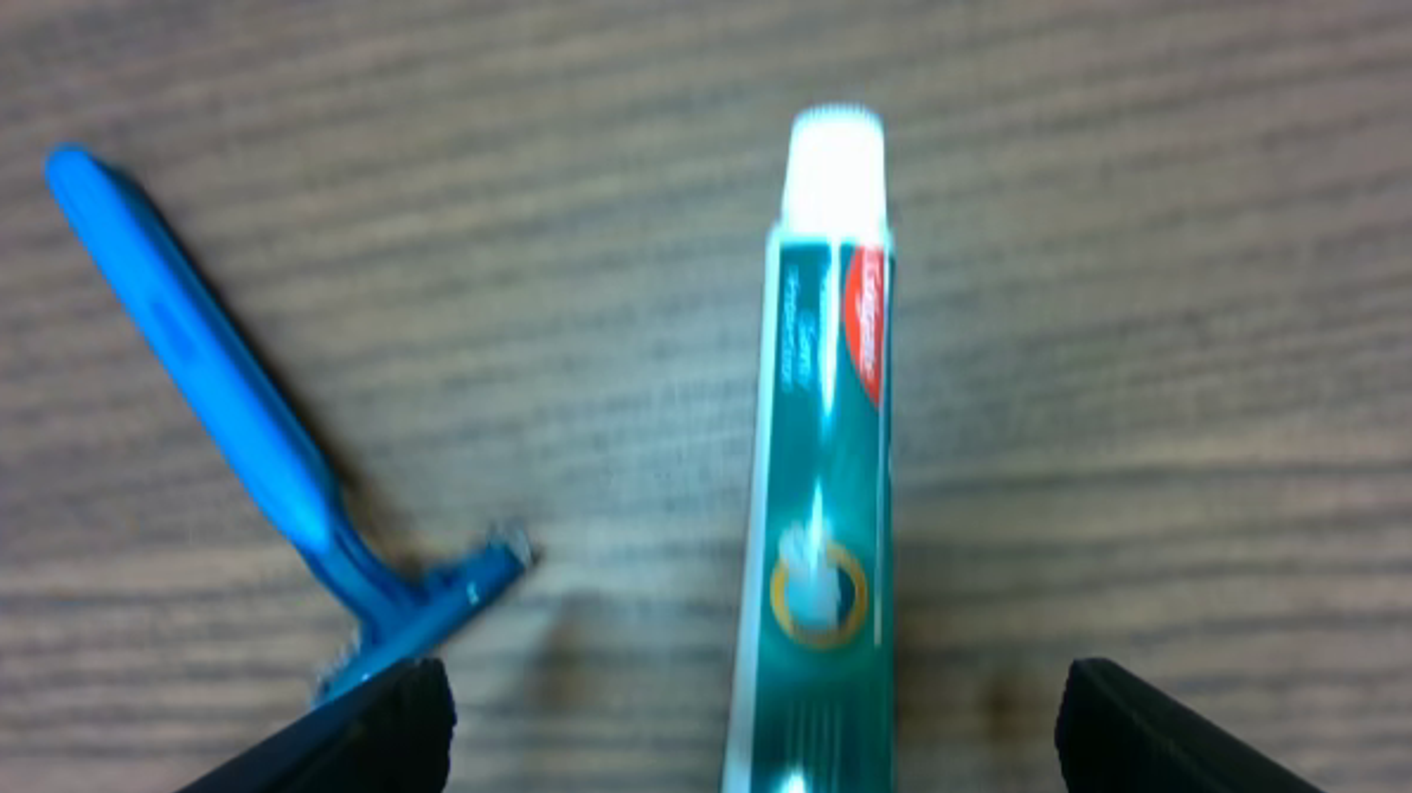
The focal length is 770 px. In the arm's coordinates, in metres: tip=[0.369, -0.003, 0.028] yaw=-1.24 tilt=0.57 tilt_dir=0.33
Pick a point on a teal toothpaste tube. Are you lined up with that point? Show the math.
Teal toothpaste tube: pixel (806, 791)
Where the gripper would land: (743, 689)
Gap right in the image ≈ 0.008 m
Gap up in the image ≈ -0.012 m
Image right, in the arm's axes = (cos(yaw), sin(yaw)) = (cos(-1.24), sin(-1.24)) = (0.325, -0.946)
Image up, in the arm's axes = (-sin(yaw), cos(yaw)) = (0.946, 0.325)
Move = gap right × image right + gap up × image up = 0.008 × (0.325, -0.946) + (-0.012) × (0.946, 0.325) = (-0.009, -0.011) m
Goal = tip + move = (0.369, -0.003) + (-0.009, -0.011) = (0.360, -0.014) m
Distance to move = √((-0.009)² + (-0.011)²) = 0.014 m
Lined up (within 0.02 m)? 0.014 < 0.02, so yes
